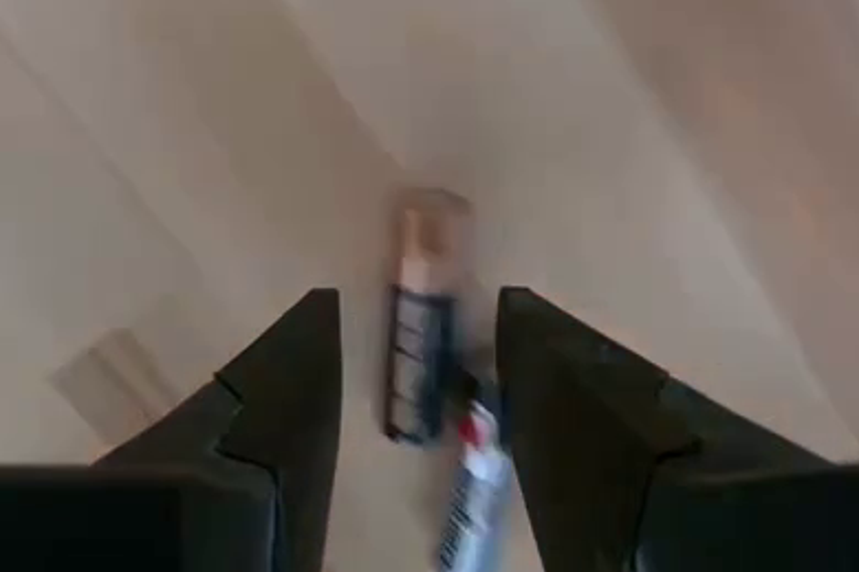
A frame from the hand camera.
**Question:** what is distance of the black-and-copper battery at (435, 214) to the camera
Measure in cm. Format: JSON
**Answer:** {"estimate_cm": 13.3}

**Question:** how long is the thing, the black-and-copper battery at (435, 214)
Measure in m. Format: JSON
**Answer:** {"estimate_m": 0.050}

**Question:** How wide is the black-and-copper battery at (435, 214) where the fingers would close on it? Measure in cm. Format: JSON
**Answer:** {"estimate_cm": 1.3}

